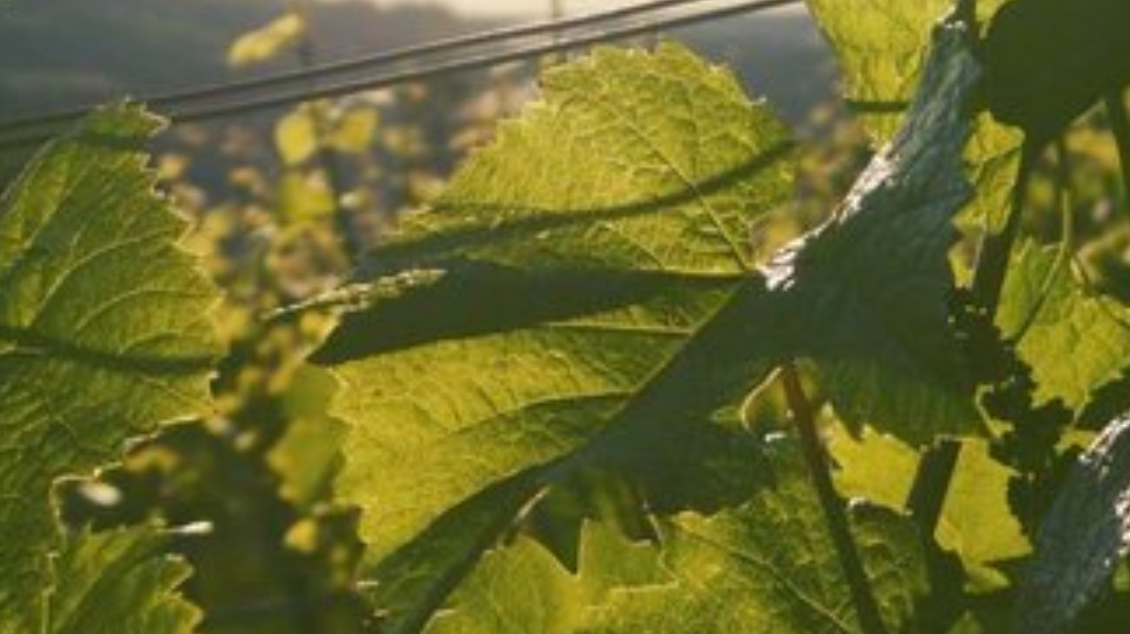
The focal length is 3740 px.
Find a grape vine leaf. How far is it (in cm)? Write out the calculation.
Location: (631, 309)
Edges: (344, 457), (967, 127)
Apparent span = √((967 - 344)² + (457 - 127)²) = 705 px
Real span ≈ 12.0 cm
Distance from the camera = focal length · real span / apparent span = 3740 · 12.0 / 705 = 63.7 cm
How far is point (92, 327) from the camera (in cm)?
71.3
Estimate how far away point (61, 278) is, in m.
0.72
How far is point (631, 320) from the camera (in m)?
0.65
